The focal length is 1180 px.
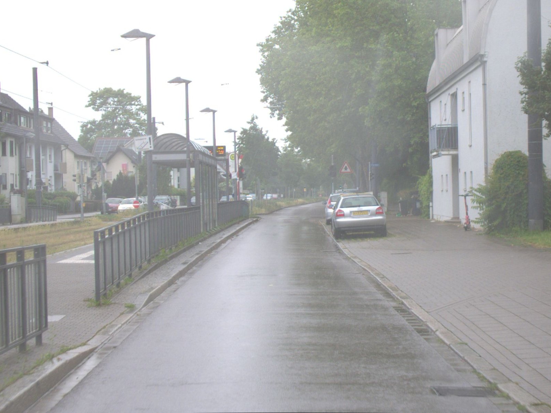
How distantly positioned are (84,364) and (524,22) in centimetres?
2990

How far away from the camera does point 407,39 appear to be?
58.8 metres

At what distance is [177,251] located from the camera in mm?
23865

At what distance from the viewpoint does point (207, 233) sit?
33.1m

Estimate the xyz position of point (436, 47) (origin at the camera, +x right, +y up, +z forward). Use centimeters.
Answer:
(798, 786, 5853)

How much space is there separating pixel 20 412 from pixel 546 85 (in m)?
24.4

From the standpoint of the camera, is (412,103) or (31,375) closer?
(31,375)

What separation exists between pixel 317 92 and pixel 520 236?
33.0 m

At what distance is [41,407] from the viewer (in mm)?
8416

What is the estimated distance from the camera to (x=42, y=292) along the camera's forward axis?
37.4 feet

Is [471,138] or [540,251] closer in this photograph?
[540,251]

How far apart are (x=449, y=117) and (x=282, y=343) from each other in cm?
4031

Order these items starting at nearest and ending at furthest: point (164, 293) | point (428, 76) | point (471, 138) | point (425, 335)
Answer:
point (425, 335), point (164, 293), point (471, 138), point (428, 76)

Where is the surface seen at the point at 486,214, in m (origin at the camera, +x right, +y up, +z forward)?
(7.27, -0.27, 40.58)

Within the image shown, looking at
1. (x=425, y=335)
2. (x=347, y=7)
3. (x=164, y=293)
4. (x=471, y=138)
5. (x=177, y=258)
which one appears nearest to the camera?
(x=425, y=335)

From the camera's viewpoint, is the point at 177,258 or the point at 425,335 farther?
the point at 177,258

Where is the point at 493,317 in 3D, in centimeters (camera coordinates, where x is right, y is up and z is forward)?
(259, -131, 1399)

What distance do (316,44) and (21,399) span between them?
59.2 m

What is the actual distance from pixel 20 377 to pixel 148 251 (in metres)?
11.2

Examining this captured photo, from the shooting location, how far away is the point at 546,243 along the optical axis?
28394mm

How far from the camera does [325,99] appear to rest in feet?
199

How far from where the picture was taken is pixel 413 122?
199 feet

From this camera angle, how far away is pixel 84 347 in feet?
37.1
